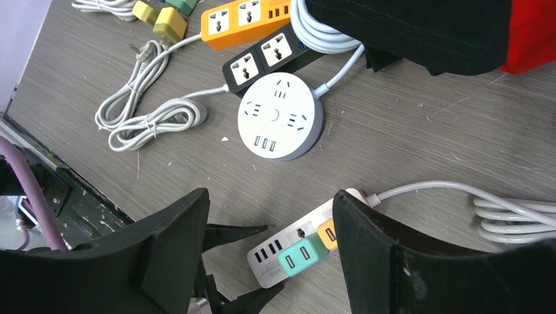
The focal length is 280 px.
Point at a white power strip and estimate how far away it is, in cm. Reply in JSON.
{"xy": [265, 265], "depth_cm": 33.8}
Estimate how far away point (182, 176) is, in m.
0.436
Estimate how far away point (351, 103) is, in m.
0.347
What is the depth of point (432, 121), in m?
0.309
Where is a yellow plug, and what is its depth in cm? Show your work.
Location: (170, 24)
Endpoints: (159, 37), (180, 16)
Apparent span = √((180 - 159)² + (37 - 16)²) = 30 px
True span ≈ 4.8 cm
Depth = focal length × true span / apparent span = 280 × 4.8 / 30 = 44.8 cm
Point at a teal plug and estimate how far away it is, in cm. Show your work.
Location: (301, 255)
Endpoints: (283, 267), (322, 242)
Apparent span = √((322 - 283)² + (267 - 242)²) = 46 px
True span ≈ 5.3 cm
Depth = focal length × true span / apparent span = 280 × 5.3 / 46 = 32.3 cm
